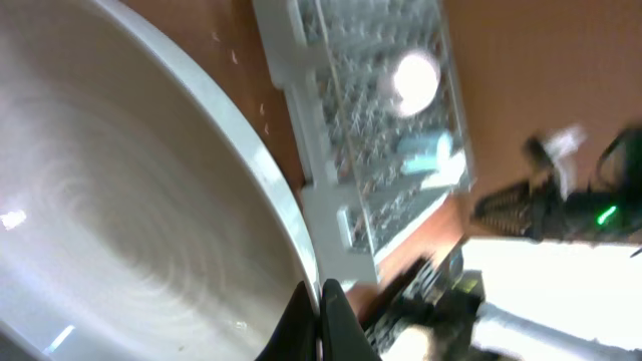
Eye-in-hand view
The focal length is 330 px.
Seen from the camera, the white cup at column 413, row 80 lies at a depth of 23 inches.
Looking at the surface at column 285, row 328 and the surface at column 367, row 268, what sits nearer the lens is the surface at column 285, row 328.
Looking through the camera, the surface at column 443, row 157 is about 25 inches away.
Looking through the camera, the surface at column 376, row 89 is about 24 inches away.
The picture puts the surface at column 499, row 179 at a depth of 35 inches.
